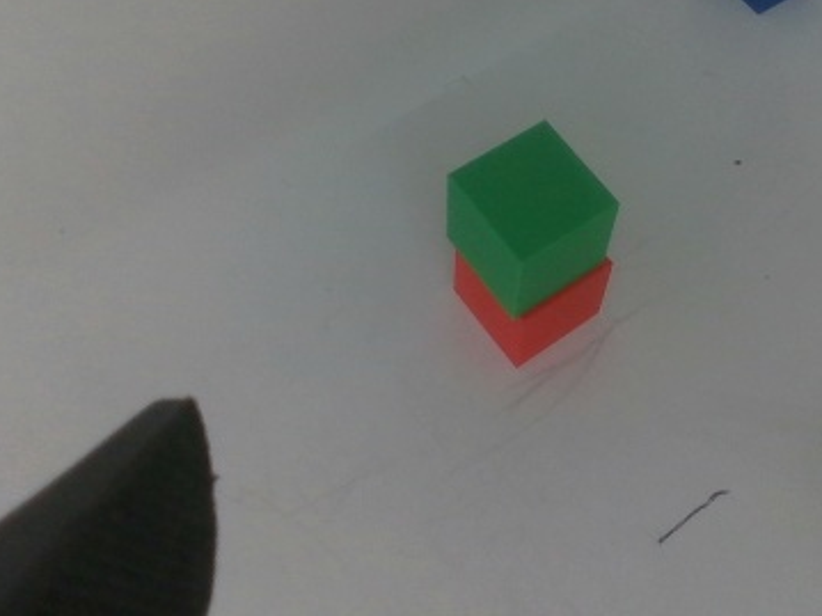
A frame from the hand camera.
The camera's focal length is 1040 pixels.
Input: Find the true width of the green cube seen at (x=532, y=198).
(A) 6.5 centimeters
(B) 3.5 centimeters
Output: A
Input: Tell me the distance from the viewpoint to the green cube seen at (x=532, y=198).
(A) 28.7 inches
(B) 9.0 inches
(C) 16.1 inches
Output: C
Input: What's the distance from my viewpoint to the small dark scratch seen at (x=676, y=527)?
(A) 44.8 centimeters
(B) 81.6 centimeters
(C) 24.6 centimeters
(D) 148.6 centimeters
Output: A
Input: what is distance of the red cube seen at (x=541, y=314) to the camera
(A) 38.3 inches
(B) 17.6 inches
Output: B
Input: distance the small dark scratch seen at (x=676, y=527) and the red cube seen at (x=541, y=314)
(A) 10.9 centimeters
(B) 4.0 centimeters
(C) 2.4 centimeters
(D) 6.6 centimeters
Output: A
